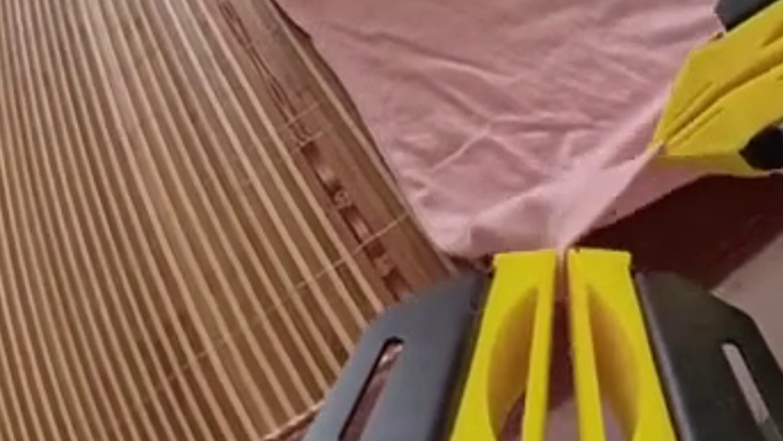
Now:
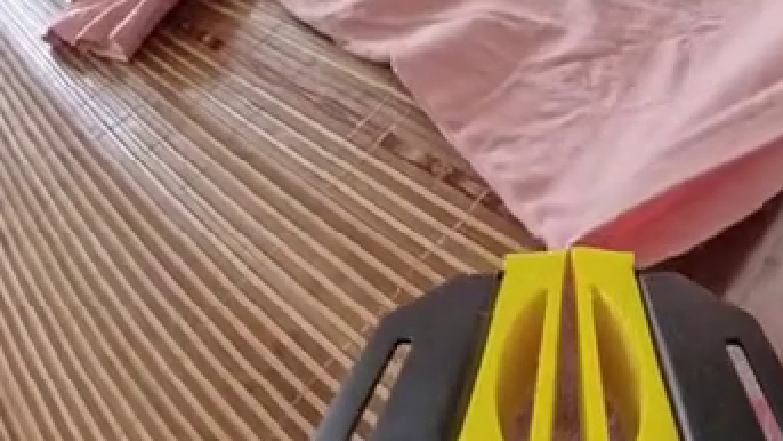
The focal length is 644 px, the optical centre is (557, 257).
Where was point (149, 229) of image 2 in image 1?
[100, 158]
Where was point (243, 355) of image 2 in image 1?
[141, 313]
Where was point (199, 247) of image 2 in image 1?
[132, 194]
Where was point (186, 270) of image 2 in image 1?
[117, 213]
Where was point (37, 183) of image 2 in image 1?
[27, 67]
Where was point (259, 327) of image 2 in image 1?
[158, 293]
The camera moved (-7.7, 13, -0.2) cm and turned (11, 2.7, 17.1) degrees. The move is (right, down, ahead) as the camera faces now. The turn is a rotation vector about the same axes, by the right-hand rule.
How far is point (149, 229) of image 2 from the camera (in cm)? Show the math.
Match in image 1: (100, 158)
Lens distortion: too large to triangulate
Depth by eye ~ 39.7 cm
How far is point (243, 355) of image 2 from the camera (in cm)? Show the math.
Match in image 1: (141, 313)
Lens distortion: too large to triangulate
Depth by eye ~ 33.8 cm
